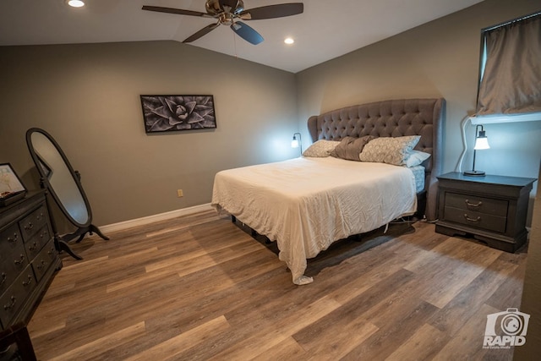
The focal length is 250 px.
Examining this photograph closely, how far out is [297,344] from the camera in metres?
1.47

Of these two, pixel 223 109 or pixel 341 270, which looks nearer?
pixel 341 270

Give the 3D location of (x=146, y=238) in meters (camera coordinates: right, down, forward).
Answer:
(-1.55, 0.73, 3.17)

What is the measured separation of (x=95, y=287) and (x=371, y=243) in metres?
2.59

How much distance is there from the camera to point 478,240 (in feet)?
8.10

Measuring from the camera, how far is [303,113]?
4863 mm

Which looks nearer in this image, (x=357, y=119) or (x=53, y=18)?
(x=53, y=18)

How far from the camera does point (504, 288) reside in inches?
70.6

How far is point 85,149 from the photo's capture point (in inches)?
129

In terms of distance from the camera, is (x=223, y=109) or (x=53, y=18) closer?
(x=53, y=18)

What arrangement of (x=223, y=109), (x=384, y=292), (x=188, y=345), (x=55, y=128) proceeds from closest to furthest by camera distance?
(x=188, y=345) → (x=384, y=292) → (x=55, y=128) → (x=223, y=109)

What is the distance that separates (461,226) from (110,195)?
423 centimetres

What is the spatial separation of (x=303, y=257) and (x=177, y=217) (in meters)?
2.58

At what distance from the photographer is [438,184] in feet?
8.82

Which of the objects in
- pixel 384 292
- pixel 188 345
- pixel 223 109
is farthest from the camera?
pixel 223 109

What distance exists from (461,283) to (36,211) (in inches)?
142

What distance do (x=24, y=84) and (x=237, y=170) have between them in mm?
2598

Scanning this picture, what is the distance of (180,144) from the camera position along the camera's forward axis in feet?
12.7

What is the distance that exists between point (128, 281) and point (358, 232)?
2.13m

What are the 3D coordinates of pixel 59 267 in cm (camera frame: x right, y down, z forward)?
(-210, 87, 252)

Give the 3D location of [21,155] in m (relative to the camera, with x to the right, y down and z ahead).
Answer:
(-2.91, -0.30, 2.96)

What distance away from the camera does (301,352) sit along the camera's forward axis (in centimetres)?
142

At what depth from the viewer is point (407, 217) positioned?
3137mm
